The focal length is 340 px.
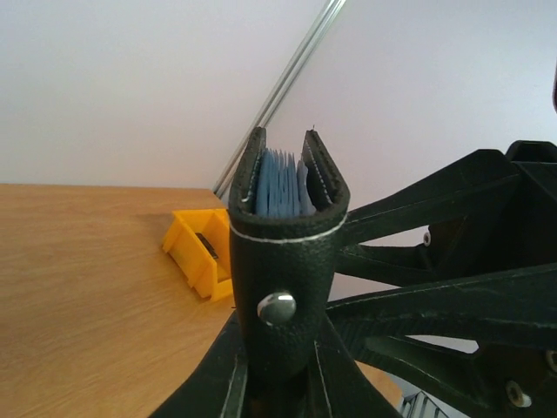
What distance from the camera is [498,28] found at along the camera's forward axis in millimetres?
666

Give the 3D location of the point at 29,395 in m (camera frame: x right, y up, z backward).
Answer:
(-0.256, -0.196, -0.350)

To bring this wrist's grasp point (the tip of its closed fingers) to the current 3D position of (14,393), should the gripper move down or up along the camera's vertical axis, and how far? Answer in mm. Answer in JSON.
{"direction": "down", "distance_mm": 157}

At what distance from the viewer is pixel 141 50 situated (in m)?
0.58

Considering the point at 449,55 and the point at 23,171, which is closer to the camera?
the point at 23,171

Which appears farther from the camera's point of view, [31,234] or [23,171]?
[23,171]

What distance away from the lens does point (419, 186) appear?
0.13 meters

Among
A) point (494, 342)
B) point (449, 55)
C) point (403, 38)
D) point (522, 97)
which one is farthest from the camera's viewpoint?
point (403, 38)

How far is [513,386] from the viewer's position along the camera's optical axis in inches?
4.19

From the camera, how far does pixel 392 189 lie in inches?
30.86

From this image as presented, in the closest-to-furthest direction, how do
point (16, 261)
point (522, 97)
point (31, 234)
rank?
point (16, 261), point (31, 234), point (522, 97)

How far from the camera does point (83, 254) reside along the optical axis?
1.764 ft

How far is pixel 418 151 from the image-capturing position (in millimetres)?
751

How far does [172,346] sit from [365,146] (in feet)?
1.94

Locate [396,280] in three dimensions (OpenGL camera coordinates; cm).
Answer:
(5.2, -3.2, -14.8)

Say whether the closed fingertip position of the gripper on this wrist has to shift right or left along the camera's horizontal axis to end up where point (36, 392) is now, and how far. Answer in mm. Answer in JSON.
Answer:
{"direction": "left", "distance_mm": 254}

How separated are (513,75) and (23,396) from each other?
90.3 centimetres

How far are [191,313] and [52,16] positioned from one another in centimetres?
48.0

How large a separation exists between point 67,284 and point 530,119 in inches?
33.25

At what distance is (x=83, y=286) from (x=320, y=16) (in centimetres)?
77.7

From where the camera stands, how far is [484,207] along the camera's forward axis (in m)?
0.12

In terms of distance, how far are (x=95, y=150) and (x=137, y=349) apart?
39.0 centimetres

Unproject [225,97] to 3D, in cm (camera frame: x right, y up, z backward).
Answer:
(-11.8, 25.5, -80.1)

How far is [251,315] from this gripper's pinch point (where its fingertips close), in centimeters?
3.8

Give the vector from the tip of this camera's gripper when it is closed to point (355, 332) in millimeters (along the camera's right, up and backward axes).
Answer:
(22, -2, -1)

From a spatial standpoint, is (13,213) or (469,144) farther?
(469,144)

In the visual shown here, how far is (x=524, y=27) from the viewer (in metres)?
0.64
